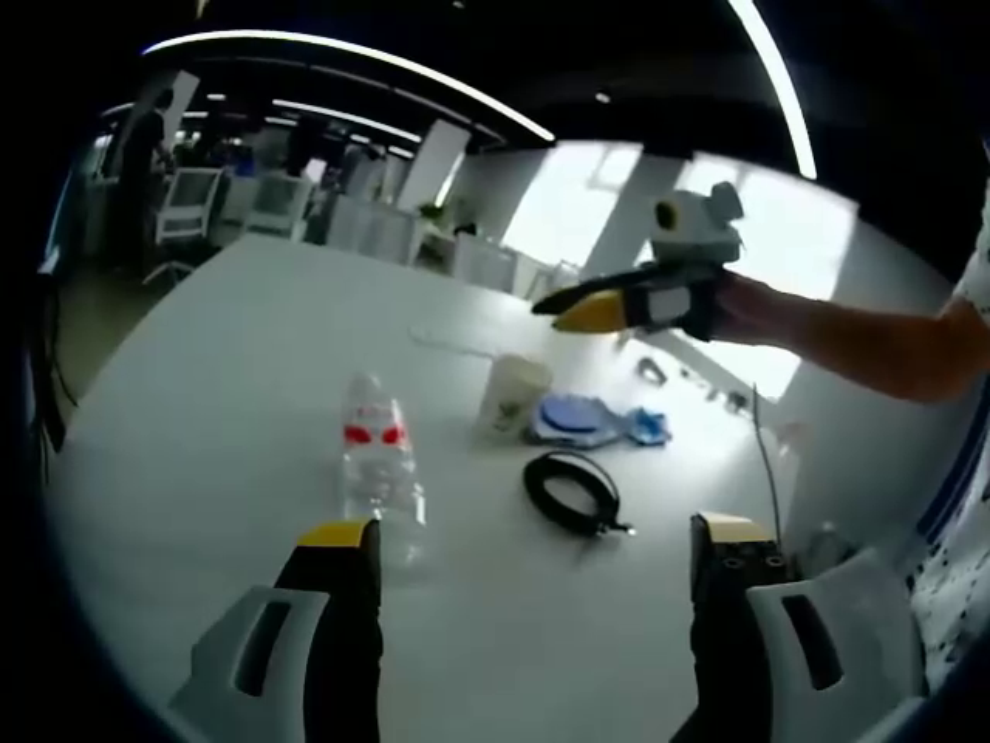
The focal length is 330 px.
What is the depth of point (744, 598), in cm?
5.4
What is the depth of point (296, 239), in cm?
178.9
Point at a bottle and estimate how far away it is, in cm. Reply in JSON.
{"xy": [382, 491], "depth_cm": 17.4}
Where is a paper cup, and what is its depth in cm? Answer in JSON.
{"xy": [520, 380], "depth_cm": 33.7}
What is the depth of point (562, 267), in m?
2.048
